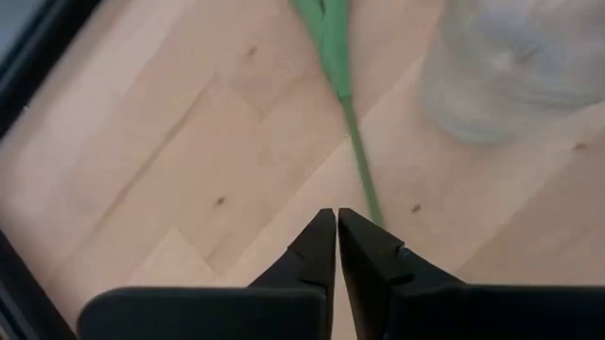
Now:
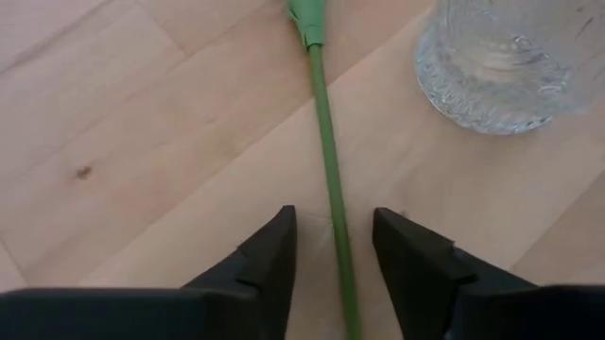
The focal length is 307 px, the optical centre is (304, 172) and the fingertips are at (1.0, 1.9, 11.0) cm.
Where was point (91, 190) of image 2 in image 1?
[227, 210]
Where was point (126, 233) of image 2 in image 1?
[251, 236]
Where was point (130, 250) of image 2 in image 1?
[255, 247]
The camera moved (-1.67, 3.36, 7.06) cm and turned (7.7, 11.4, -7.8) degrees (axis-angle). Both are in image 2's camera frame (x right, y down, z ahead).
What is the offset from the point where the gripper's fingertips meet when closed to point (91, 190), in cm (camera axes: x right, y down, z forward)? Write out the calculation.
Same point in image 1: (227, 210)
Lens distortion: small
With the camera's turn undone = (227, 210) rotated by (-7.7, -11.4, 7.8) degrees = (147, 241)
Disparity in x = 147 - 91 = 56 px
Pixels from centre = 147 - 304 = -157 px
Depth = (focal length * move right - pixels from centre * move ahead) / disparity = (307 * (-1.67) - (-157) * 7.06) / 56 = (-512.69 - (-1108.42)) / 56 = 595.73 / 56 = 10.6 cm
Right of the camera = (x - centre x) * depth / focal length = (91 - 304) * 10.6 / 307 = -7.4 cm
Down from the camera = (y - centre y) * depth / focal length = (190 - 172) * 10.6 / 307 = 0.6 cm
Offset = (right, down, depth) - fingertips = (-7.4, 0.6, 10.6) - (1.0, 1.9, 11.0) = (-8.4, -1.3, -0.4) cm
Would closing now pinch that exact spot? no
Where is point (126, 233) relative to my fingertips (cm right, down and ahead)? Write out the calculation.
Same point in image 1: (251, 236)
Lens distortion: small
With the camera's turn undone = (251, 236) rotated by (-7.7, -11.4, 7.8) degrees = (169, 273)
Disparity in x = 169 - 126 = 43 px
Pixels from centre = 169 - 304 = -135 px
Depth = (focal length * move right - pixels from centre * move ahead) / disparity = (307 * (-1.67) - (-135) * 7.06) / 43 = (-512.69 - (-953.1)) / 43 = 440.41 / 43 = 10.2 cm
Right of the camera = (x - centre x) * depth / focal length = (126 - 304) * 10.2 / 307 = -5.9 cm
Down from the camera = (y - centre y) * depth / focal length = (233 - 172) * 10.2 / 307 = 2.0 cm
Offset = (right, down, depth) - fingertips = (-5.9, 2.0, 10.2) - (1.0, 1.9, 11.0) = (-6.9, 0.1, -0.8) cm
Would closing now pinch that exact spot? no
